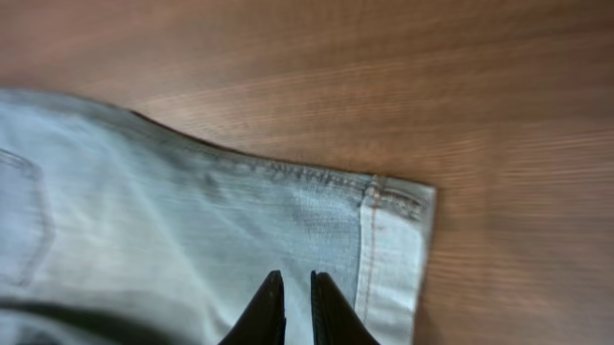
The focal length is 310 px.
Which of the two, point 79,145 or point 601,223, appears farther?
point 79,145

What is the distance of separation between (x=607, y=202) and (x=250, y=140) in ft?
0.66

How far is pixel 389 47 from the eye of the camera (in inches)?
7.17

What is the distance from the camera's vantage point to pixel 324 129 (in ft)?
0.65

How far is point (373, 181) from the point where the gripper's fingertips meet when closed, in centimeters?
10.8

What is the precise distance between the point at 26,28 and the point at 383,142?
32.2 cm

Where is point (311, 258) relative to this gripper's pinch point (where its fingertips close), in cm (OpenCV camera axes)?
(0.5, 2.3, 11.1)

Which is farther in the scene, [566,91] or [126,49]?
[126,49]

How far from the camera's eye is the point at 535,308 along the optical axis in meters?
0.17

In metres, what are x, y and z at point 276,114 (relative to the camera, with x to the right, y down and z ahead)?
(-0.018, -0.038, 0.206)

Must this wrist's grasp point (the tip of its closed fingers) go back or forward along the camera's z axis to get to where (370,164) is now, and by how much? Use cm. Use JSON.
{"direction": "forward", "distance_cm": 9.5}

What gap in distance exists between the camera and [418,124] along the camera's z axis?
7.09 inches

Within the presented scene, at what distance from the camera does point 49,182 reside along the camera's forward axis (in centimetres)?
27.6

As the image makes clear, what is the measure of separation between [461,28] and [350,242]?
0.458ft

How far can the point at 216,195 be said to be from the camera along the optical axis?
22.4 cm

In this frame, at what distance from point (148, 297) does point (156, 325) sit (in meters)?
0.02

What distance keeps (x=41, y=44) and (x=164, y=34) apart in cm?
13.0

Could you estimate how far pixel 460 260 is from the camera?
0.18m

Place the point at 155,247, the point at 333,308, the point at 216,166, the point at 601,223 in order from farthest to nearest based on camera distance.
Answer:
the point at 155,247, the point at 216,166, the point at 601,223, the point at 333,308

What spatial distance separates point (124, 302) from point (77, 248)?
65 mm

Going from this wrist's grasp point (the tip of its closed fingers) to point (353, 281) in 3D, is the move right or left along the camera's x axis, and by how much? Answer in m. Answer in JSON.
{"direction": "right", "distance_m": 0.032}

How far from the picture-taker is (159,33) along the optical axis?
0.23 meters

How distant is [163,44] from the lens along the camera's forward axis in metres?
0.23

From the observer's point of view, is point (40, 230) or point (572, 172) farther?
point (40, 230)

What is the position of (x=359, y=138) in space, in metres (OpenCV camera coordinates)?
(0.034, -0.020, 0.191)

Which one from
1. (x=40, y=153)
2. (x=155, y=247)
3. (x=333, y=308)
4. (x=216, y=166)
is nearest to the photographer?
(x=333, y=308)

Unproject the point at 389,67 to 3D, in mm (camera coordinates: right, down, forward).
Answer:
(51, -61, 183)
